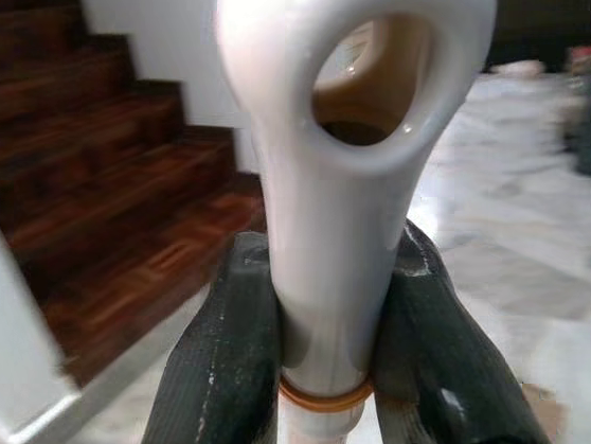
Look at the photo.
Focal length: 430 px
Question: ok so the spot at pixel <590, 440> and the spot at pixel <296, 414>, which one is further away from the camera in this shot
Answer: the spot at pixel <590, 440>

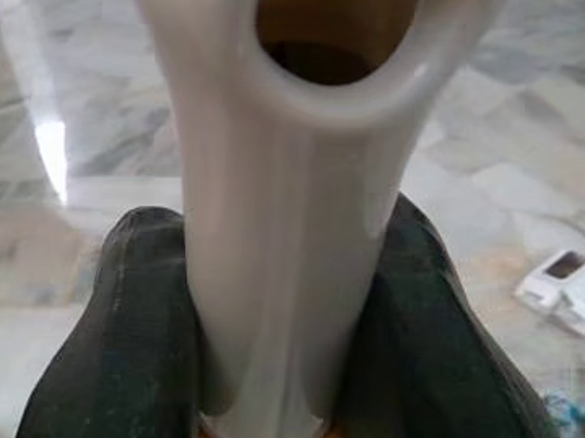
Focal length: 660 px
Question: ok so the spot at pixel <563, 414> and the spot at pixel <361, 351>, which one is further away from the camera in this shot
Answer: the spot at pixel <563, 414>

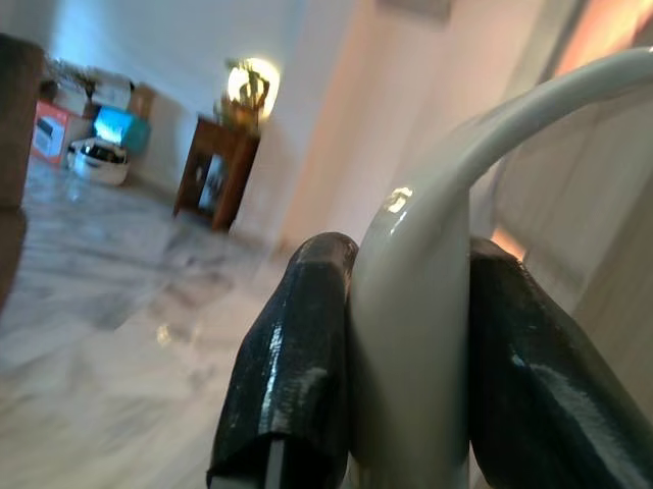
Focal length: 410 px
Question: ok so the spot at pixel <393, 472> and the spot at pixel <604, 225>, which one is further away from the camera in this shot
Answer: the spot at pixel <604, 225>

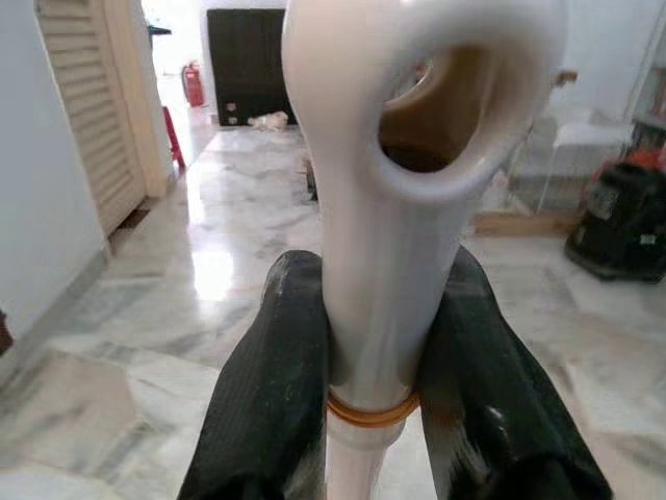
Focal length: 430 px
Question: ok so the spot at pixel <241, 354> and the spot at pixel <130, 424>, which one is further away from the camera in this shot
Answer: the spot at pixel <130, 424>

